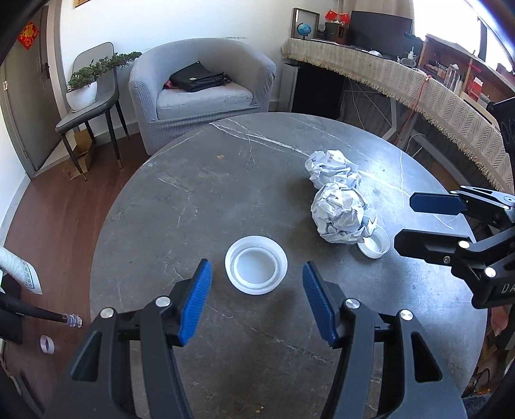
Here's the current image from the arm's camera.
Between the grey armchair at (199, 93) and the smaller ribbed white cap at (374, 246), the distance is 100.0 centimeters.
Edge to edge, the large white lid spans 4.2 centimeters.
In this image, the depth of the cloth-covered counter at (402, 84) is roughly 52.6 centimeters.
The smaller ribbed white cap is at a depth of 14.6 centimeters.
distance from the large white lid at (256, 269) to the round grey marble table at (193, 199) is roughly 8.6 centimeters
